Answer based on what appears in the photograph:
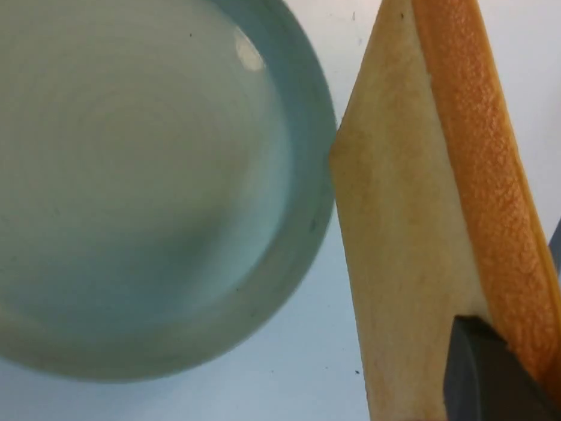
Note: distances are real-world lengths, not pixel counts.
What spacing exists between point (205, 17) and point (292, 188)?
0.281 feet

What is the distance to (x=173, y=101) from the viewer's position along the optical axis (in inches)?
9.15

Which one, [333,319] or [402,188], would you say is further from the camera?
[333,319]

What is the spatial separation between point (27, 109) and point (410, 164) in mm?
144

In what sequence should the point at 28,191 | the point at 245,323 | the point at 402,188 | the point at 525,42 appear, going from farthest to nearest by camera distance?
the point at 525,42 > the point at 245,323 > the point at 28,191 > the point at 402,188

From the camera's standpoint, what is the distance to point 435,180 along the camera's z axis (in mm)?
118

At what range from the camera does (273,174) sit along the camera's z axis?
25.6 cm

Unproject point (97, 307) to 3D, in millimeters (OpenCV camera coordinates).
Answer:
(-71, 38, 214)

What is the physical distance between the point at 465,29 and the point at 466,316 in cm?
6.1

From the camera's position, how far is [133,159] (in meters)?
0.223

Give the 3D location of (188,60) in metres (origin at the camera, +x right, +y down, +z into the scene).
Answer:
(-0.040, -0.065, 0.236)

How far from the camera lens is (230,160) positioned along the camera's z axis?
245 mm

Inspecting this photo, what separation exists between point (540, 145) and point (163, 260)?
28.6 cm

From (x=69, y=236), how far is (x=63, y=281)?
0.67 inches

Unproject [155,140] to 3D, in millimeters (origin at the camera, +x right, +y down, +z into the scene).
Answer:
(-52, -29, 227)

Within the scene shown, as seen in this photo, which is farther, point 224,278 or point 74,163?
point 224,278

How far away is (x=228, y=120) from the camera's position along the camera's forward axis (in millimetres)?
245

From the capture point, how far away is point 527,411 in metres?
0.083

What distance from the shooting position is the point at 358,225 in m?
0.192

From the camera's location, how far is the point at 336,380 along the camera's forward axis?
0.287 metres

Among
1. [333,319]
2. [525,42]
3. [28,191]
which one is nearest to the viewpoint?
[28,191]

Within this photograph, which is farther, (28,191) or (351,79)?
(351,79)

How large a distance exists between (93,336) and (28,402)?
3.3 cm
